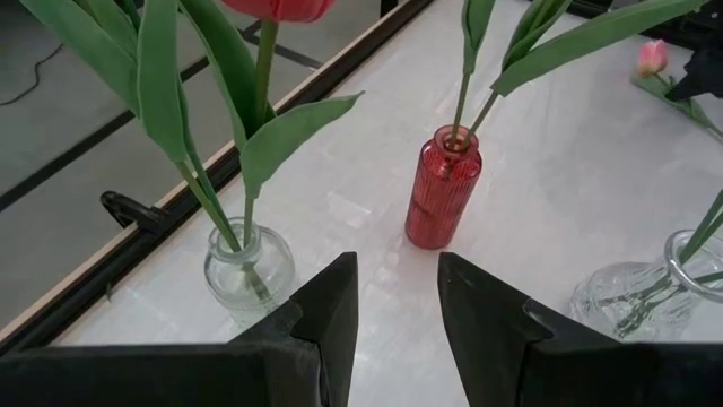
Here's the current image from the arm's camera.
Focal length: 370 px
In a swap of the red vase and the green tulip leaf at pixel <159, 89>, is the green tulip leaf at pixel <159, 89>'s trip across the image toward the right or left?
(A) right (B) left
(A)
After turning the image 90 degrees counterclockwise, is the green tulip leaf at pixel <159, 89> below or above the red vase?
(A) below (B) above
(A)
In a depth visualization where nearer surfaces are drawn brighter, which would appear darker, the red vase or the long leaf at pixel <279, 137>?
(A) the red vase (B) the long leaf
(A)
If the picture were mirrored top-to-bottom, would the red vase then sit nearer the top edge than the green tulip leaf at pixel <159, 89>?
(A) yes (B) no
(A)
